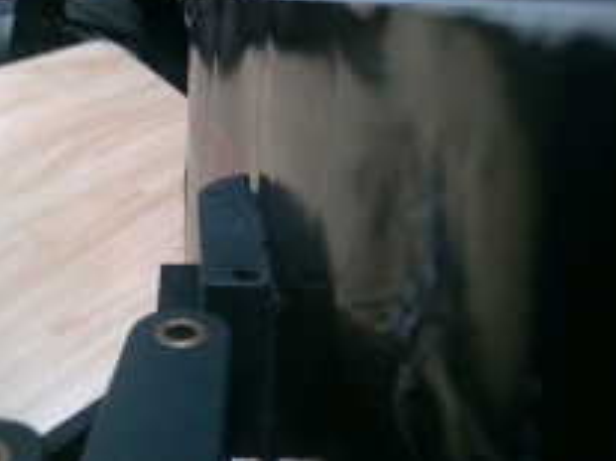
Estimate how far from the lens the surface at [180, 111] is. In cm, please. 59.1 centimetres or so.
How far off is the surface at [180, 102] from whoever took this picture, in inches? The camera is 23.7 inches from the surface at [180, 102].
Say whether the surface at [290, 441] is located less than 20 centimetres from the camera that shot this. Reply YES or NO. YES
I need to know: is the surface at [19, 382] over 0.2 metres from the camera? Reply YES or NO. YES
